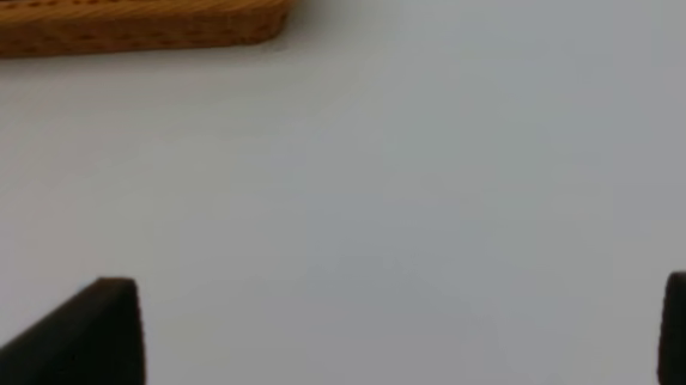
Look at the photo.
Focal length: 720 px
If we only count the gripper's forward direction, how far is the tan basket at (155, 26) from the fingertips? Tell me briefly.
Roughly 38.8cm ahead of the tips.
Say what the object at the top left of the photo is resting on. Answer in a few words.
on a plain white surface
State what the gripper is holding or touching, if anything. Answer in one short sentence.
The gripper isn't visibly holding anything.
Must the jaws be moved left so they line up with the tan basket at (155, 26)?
Yes
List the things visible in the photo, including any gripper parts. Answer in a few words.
brown woven item, white surface, two black gripper fingers
